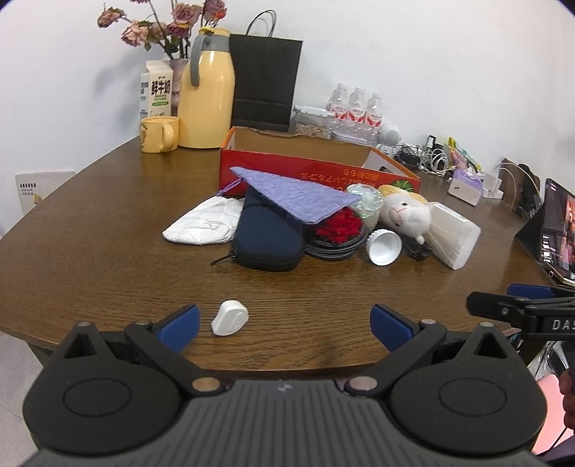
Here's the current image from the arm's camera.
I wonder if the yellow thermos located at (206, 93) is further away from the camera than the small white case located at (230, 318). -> Yes.
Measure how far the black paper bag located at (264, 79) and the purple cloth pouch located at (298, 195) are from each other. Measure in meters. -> Around 0.543 meters.
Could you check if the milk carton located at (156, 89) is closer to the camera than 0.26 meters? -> No.
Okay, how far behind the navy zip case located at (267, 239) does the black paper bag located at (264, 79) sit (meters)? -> Around 0.397 meters.
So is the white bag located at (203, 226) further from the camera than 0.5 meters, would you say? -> No.
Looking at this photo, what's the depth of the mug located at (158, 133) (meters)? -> Around 0.521 meters.
